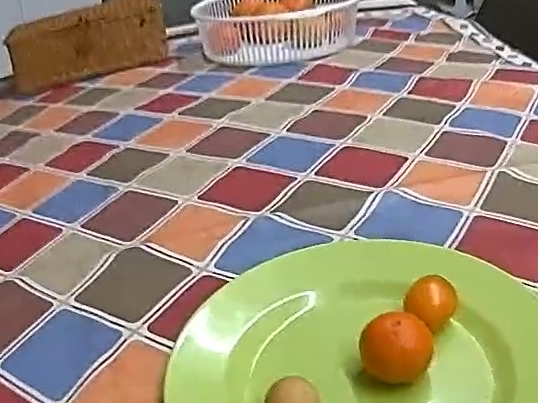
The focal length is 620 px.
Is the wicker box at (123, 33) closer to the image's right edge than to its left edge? No.
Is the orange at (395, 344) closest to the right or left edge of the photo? Right.
